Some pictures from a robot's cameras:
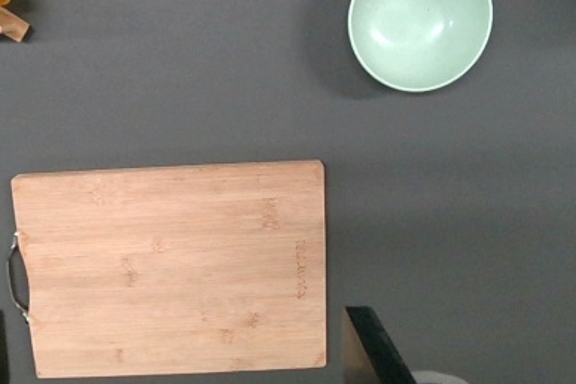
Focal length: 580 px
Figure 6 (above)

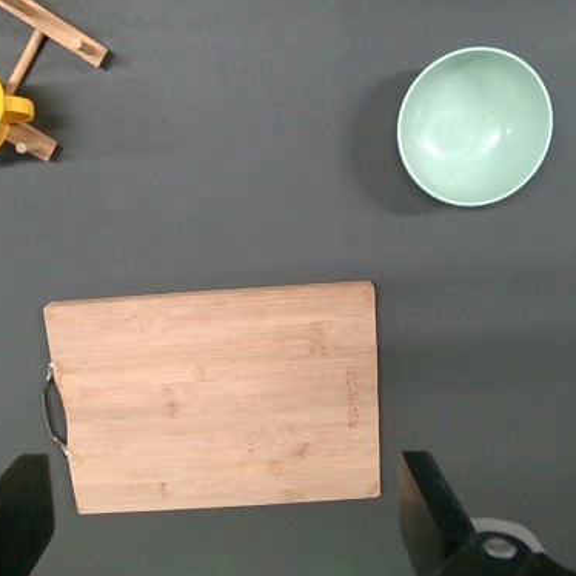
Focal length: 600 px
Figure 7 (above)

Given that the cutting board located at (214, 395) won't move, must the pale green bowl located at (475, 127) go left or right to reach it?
left
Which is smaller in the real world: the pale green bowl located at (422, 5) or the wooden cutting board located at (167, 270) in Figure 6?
the pale green bowl
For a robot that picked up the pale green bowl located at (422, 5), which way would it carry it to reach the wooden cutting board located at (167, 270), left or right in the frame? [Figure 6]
left
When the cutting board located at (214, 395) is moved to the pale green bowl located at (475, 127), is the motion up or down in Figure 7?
up
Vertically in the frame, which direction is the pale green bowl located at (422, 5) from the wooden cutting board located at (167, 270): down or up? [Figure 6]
up
